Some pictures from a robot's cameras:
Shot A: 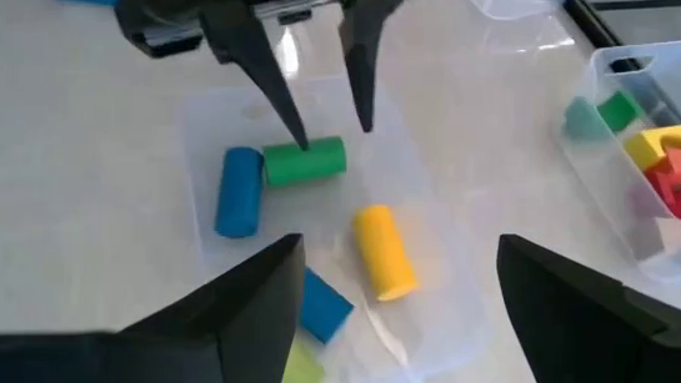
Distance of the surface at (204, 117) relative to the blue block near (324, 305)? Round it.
About 20 centimeters.

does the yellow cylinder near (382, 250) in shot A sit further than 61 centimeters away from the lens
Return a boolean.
False

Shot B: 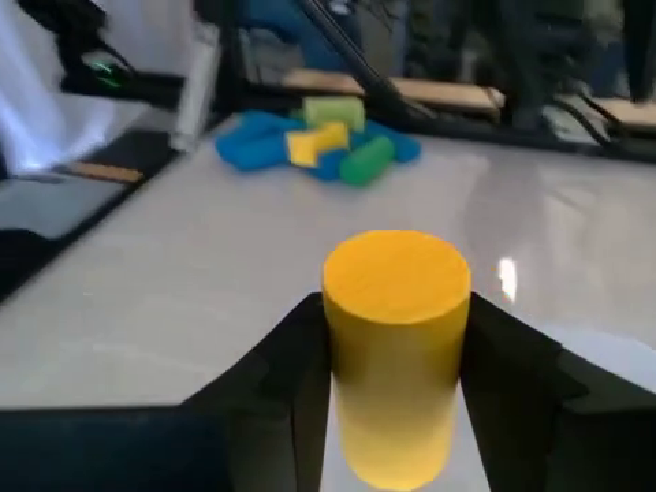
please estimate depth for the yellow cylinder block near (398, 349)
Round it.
Around 8 centimeters.

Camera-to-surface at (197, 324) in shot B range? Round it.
Estimated at 30 centimeters.

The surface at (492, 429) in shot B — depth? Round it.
Close to 8 centimeters.

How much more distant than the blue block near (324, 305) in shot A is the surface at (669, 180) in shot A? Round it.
by 8 centimeters

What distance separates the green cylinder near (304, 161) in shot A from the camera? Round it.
Somewhere near 30 centimeters.

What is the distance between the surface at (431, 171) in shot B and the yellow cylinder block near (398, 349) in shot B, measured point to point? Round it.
Approximately 40 centimeters.

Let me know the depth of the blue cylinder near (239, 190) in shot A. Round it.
28 centimeters.

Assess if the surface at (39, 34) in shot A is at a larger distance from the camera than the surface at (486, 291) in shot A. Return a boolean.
True

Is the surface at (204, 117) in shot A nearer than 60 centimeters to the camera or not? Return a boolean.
True

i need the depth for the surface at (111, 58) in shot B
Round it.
That's 62 centimeters.

